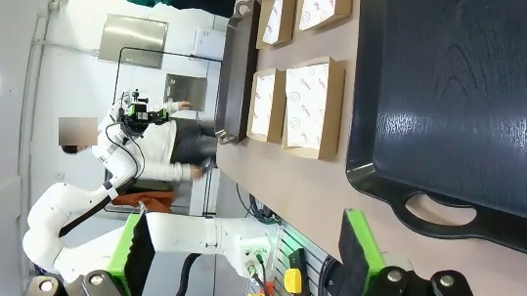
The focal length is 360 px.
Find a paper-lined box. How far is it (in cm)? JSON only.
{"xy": [265, 127], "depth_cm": 72.2}
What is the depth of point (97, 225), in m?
3.930
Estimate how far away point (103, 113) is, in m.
3.979
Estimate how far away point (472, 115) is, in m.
0.257
